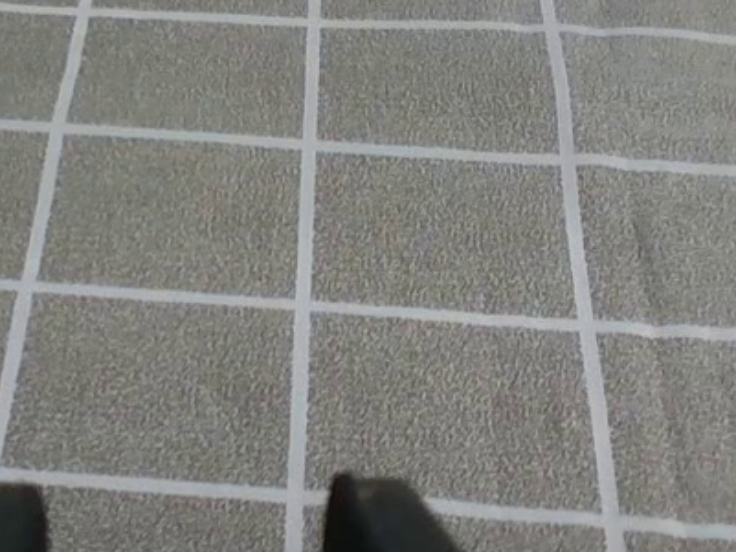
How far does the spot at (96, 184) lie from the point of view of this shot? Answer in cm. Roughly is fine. 31cm
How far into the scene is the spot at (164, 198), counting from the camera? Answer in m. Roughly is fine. 0.30m
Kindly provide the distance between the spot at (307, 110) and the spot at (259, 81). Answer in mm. 13mm
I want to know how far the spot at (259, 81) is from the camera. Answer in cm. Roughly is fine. 33cm
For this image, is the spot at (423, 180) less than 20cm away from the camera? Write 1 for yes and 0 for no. 0
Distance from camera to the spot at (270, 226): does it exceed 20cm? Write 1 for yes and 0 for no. 1
